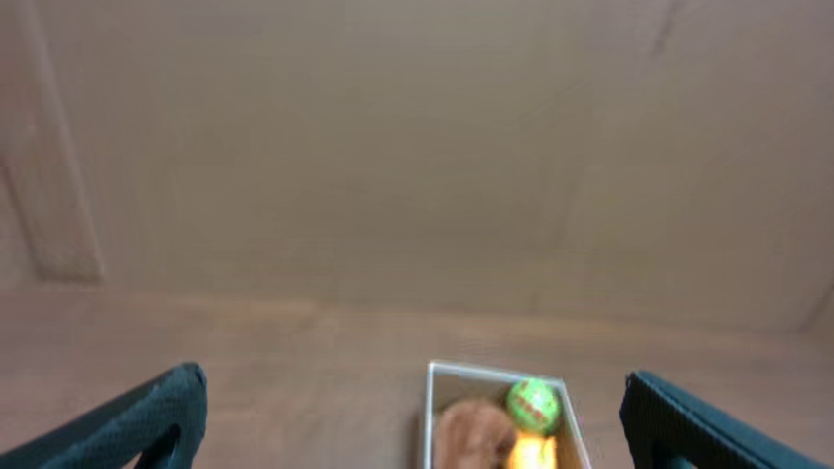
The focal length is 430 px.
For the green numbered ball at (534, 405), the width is 65 mm.
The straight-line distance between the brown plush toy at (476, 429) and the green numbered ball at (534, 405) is 83 mm.
